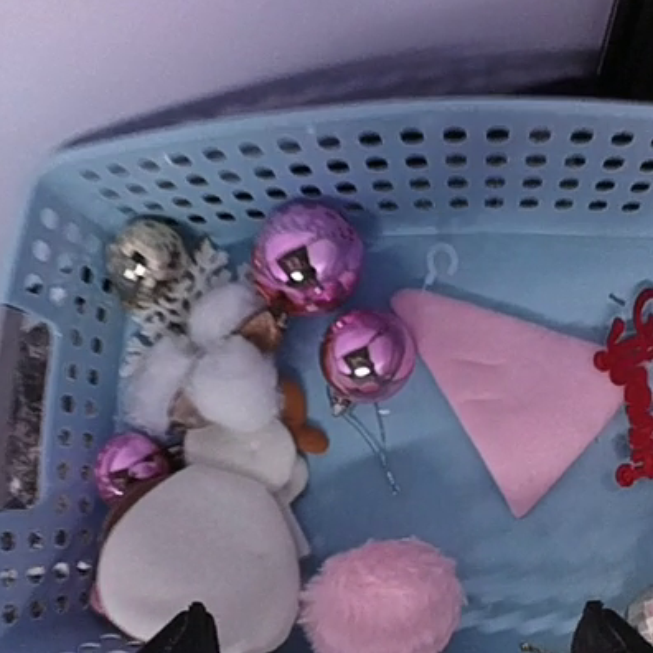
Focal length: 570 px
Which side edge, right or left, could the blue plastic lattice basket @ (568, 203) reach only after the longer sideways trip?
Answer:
Left.
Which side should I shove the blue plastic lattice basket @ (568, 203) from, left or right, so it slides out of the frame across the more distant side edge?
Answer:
Right.
